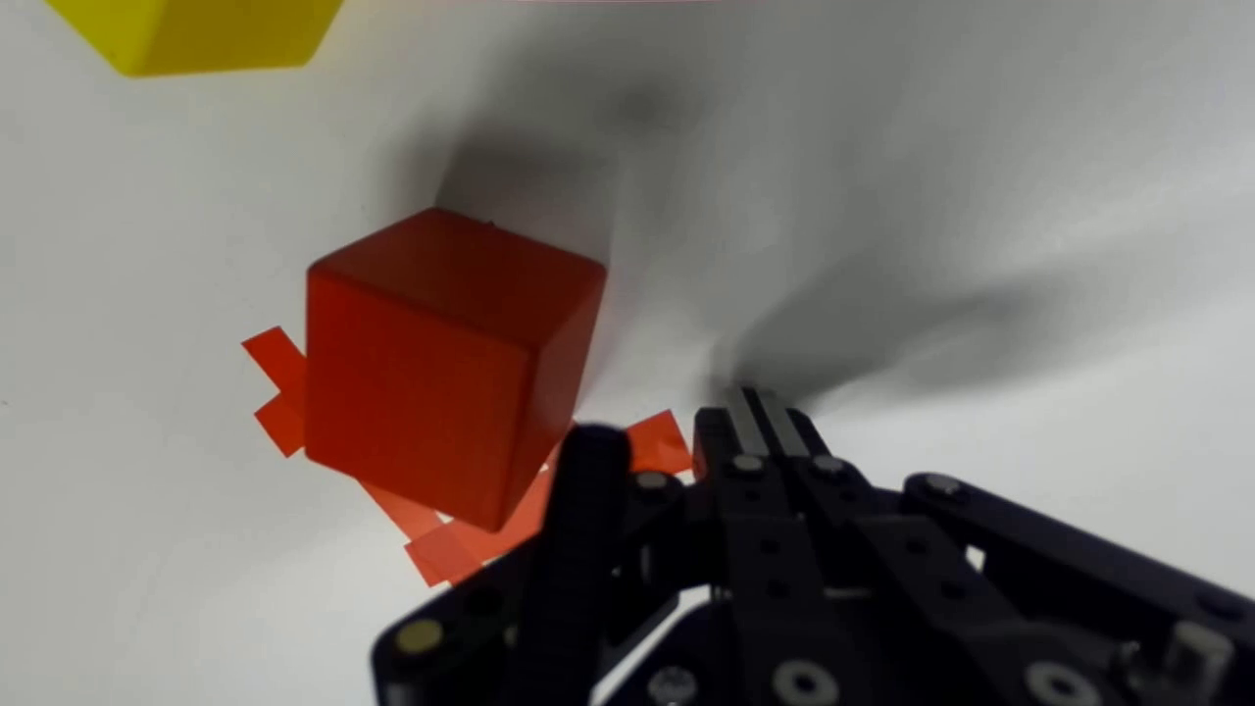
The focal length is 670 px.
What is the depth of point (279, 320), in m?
0.205
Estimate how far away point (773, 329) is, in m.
0.163
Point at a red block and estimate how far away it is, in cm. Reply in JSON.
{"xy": [451, 315], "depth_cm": 12.7}
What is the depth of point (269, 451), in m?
0.233
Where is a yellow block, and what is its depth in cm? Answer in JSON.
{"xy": [154, 35], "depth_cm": 12.0}
